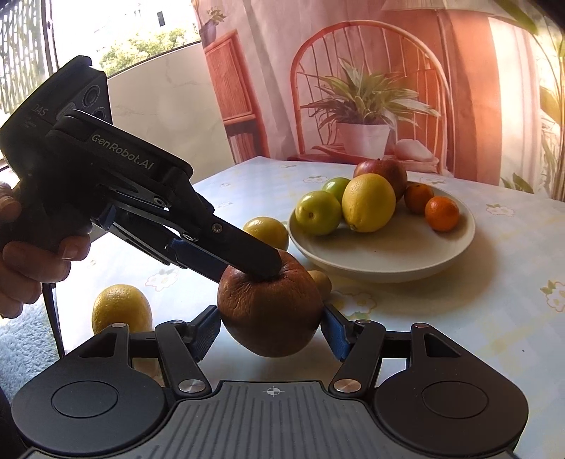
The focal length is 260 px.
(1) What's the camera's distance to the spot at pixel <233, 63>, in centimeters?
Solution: 67.9 cm
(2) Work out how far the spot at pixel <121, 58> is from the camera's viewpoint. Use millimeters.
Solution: 3395 mm
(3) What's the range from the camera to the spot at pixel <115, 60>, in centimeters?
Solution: 331.6 cm
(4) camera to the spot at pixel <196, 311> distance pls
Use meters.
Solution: 0.232 m
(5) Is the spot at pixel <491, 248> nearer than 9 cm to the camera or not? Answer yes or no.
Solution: no
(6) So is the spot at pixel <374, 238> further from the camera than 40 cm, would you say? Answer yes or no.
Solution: no
